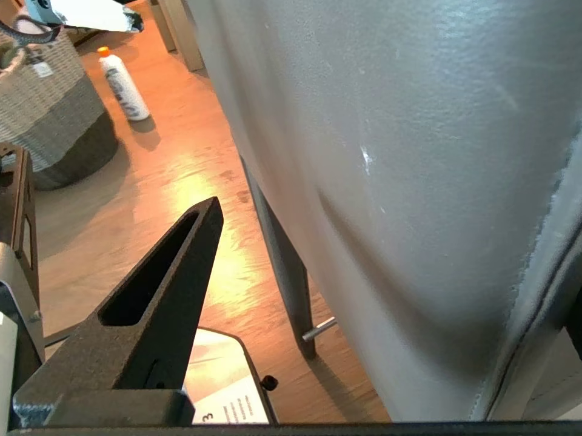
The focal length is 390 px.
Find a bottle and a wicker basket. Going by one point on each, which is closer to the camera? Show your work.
Bottle: pixel (114, 68), depth ~ 139.4 cm
Wicker basket: pixel (36, 109), depth ~ 109.5 cm
Compare the depths: 109.5 < 139.4
Closer: wicker basket
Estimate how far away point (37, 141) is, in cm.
112.5
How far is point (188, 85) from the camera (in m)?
1.627
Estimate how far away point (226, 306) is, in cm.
86.8
